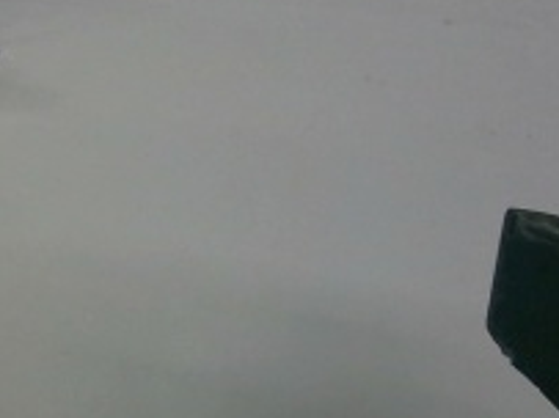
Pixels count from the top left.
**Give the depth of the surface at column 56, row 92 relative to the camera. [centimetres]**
The camera is 24.7 cm from the surface at column 56, row 92.

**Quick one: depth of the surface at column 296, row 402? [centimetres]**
About 16.9 cm.

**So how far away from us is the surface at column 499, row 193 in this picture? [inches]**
Somewhere near 8.5 in.

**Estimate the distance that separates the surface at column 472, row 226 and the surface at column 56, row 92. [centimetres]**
Estimated: 17.2 cm.

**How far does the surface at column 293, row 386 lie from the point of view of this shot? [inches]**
6.8 in from the camera.

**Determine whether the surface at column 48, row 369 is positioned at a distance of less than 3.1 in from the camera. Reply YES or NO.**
NO

